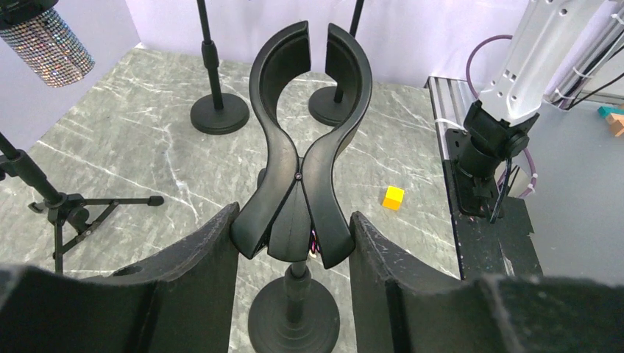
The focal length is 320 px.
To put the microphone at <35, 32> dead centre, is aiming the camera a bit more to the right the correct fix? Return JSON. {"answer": "no"}
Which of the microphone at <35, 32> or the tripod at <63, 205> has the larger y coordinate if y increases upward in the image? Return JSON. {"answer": "the microphone"}
